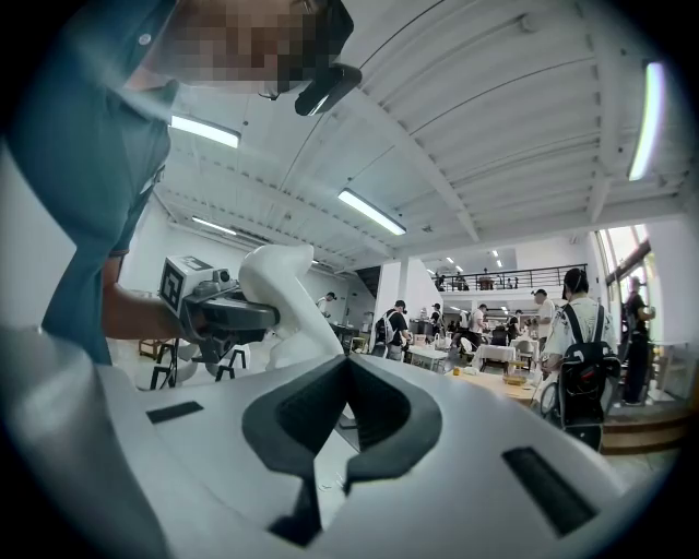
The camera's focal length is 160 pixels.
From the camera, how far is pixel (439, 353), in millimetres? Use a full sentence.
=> From where the picture was taken, pixel (439, 353) is about 2420 millimetres away.
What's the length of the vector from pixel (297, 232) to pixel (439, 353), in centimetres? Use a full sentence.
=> Measured point to point, pixel (297, 232) and pixel (439, 353) are 388.4 centimetres apart.
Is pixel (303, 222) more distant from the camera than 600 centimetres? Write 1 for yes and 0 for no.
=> 0
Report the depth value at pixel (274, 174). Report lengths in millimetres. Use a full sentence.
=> The range from the camera to pixel (274, 174) is 1982 millimetres.
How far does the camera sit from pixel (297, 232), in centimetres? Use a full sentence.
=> The z-distance from the camera to pixel (297, 232) is 381.0 centimetres.
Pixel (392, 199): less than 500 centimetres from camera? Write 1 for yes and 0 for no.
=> 1
